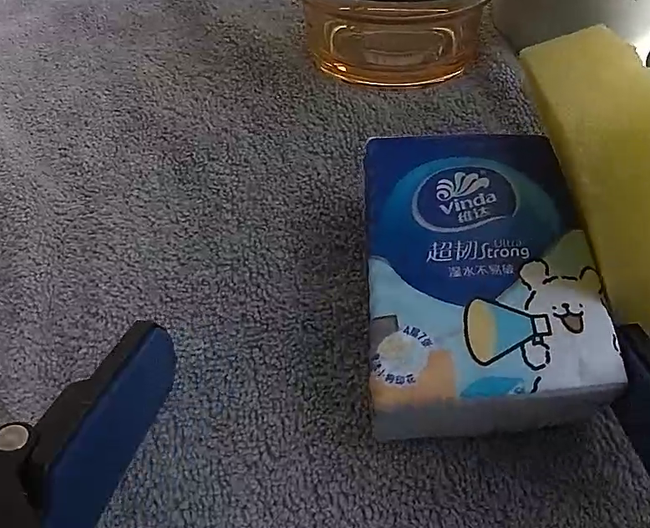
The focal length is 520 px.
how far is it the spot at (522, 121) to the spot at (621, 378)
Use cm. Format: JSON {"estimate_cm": 10.9}
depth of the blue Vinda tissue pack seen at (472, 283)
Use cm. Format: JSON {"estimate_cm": 10.0}
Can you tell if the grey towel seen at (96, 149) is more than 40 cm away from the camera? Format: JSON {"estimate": false}
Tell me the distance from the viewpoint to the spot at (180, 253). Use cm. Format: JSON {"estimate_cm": 14.6}
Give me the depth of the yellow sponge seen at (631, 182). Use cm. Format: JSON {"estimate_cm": 8.7}
